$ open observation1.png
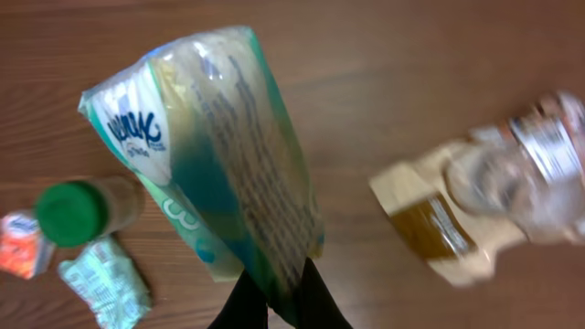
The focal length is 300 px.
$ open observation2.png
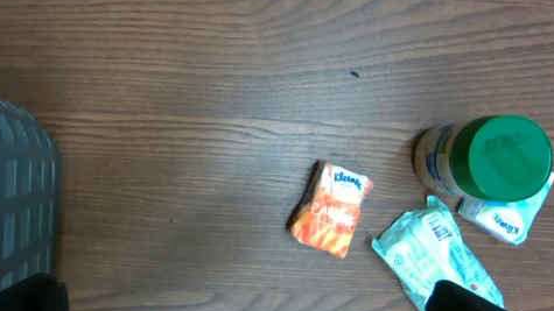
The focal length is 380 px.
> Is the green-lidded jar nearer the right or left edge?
right
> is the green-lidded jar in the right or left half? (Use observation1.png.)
left
